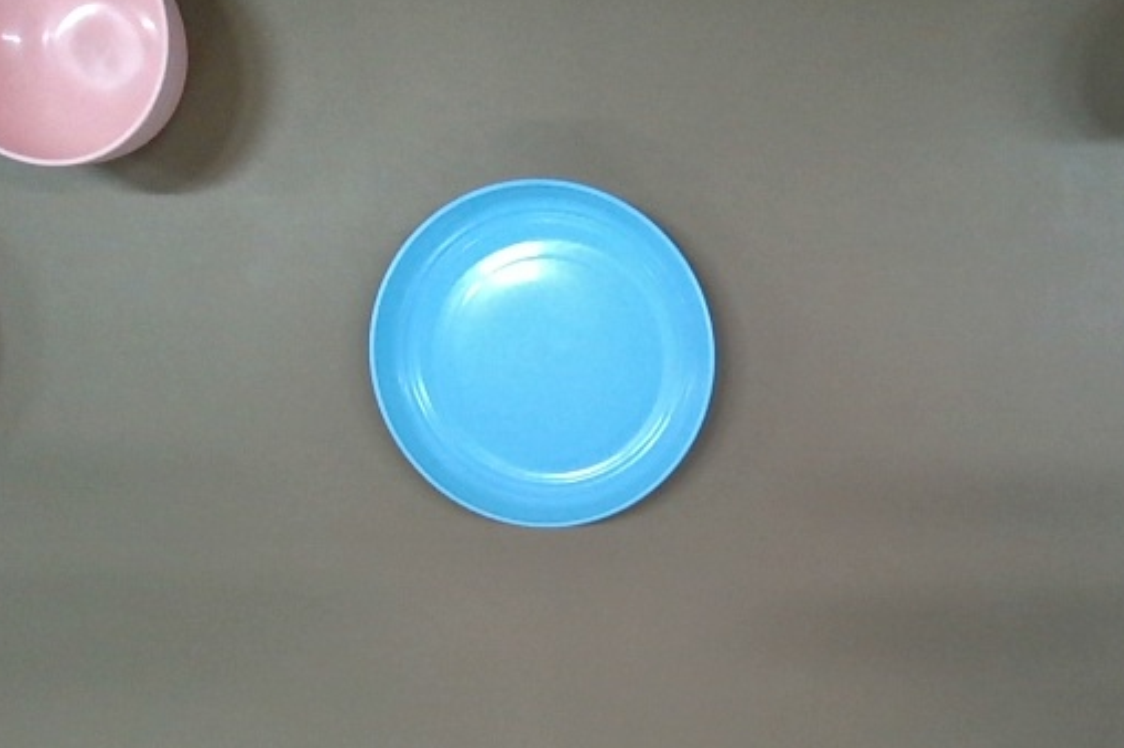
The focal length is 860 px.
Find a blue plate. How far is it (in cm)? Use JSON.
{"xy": [540, 321], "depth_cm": 50.6}
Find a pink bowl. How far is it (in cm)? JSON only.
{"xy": [69, 38], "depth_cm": 47.1}
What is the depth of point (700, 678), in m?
0.56
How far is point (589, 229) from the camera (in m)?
0.49
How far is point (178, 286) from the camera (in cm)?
51.1
